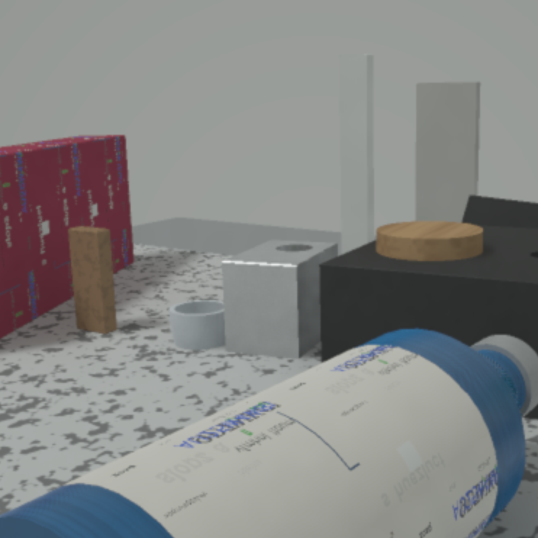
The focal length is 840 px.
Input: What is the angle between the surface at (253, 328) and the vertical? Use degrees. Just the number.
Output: 0
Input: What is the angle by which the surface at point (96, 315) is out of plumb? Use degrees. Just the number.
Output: 0
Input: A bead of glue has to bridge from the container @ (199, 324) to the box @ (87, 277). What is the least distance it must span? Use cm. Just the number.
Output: 4.1
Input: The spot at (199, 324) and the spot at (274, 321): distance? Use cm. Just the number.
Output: 4.2
